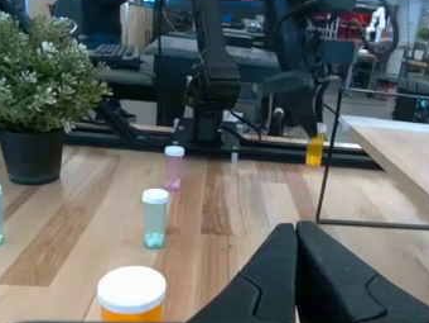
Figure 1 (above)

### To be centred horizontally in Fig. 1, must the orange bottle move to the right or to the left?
right

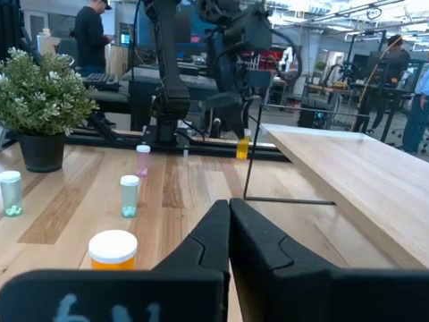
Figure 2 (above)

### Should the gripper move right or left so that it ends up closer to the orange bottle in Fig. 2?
left

